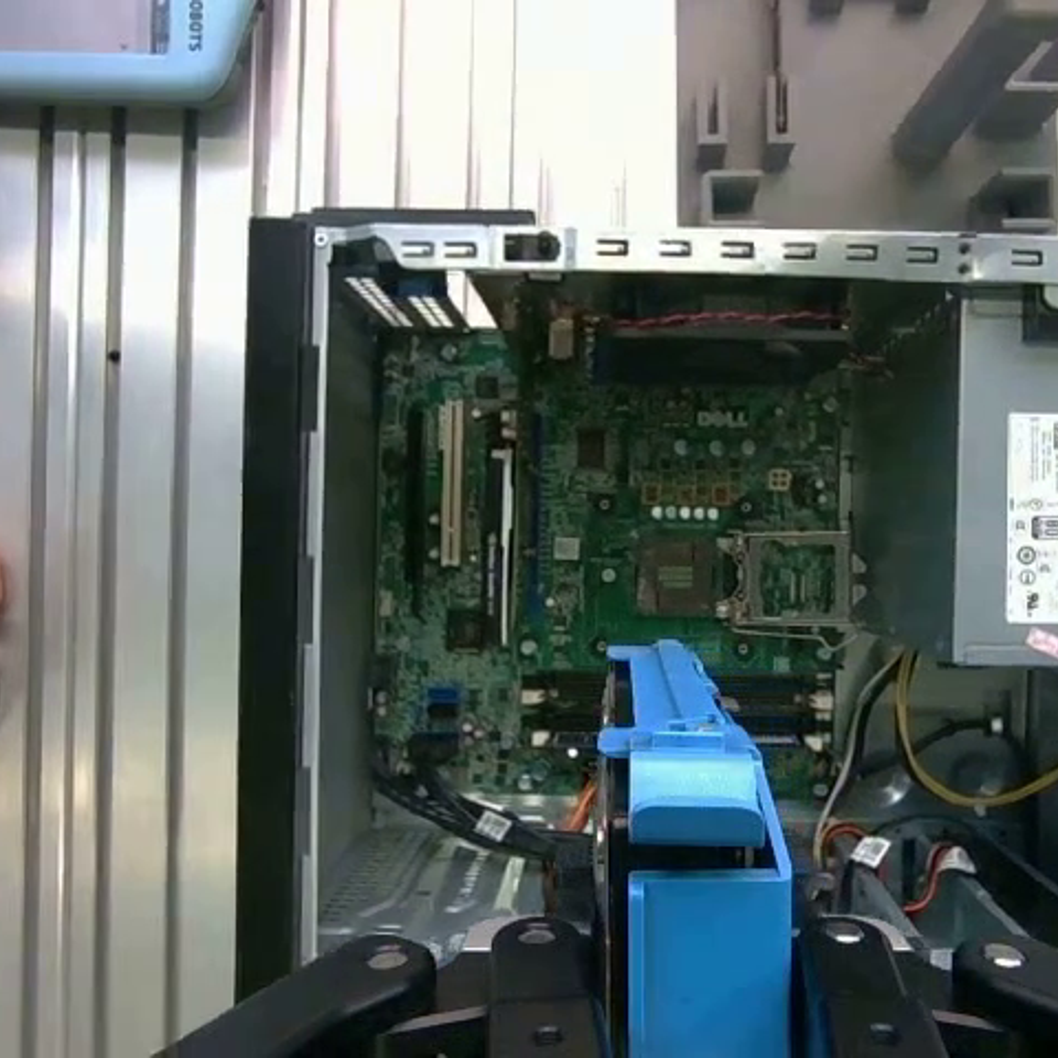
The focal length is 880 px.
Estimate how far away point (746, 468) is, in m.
0.463
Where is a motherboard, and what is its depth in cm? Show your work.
Position in the image: (576, 505)
Opposite edges: (379, 553), (851, 560)
Size in pixels = sqrt((851 - 379)^2 + (560 - 553)^2) = 472 px
True size: about 24.5 cm
Depth = focal length * true size / size in pixels = 880 * 24.5 / 472 = 45.7 cm
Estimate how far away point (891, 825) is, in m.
0.454
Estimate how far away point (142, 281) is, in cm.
48.4
